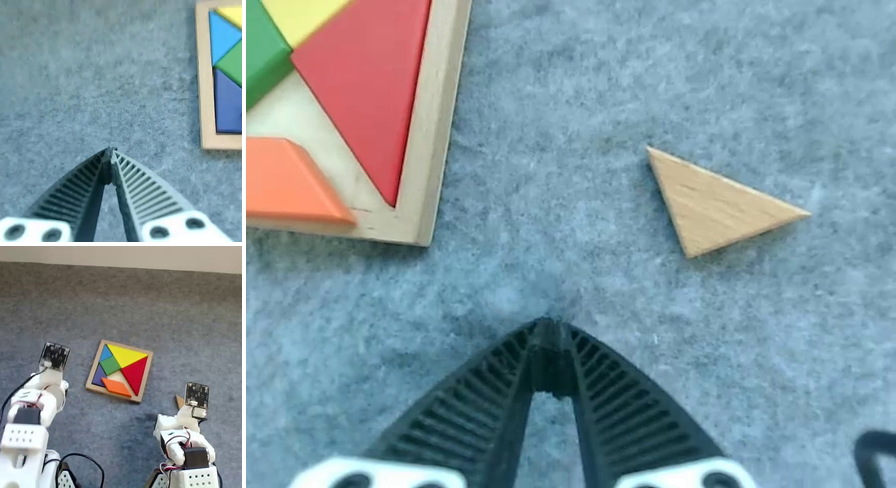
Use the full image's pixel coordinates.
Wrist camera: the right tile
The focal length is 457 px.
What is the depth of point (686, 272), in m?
0.131
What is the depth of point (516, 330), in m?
0.118
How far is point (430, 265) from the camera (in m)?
0.145
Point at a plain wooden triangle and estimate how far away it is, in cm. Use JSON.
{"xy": [716, 202], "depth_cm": 12.4}
